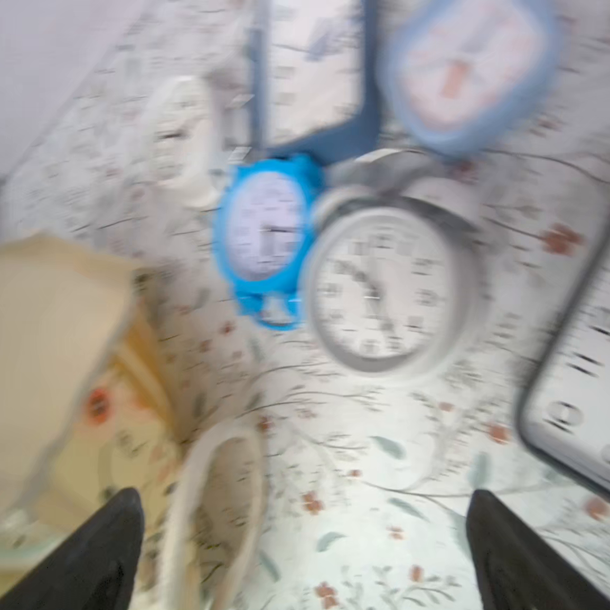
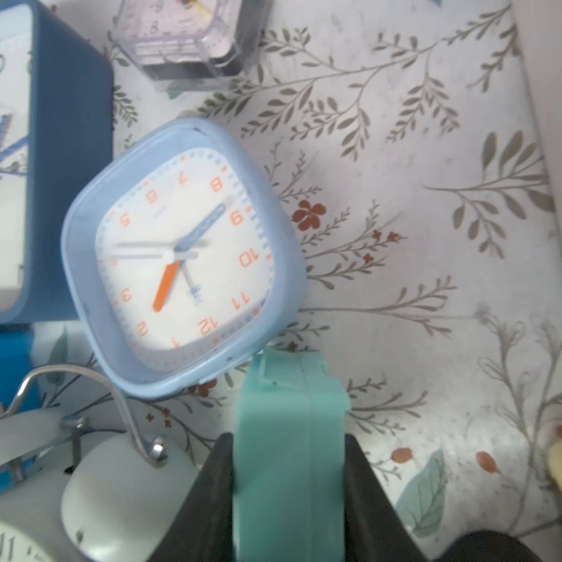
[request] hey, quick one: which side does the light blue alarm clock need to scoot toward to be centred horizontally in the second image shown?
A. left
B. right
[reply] B
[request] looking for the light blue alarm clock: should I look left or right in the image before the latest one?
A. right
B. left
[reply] A
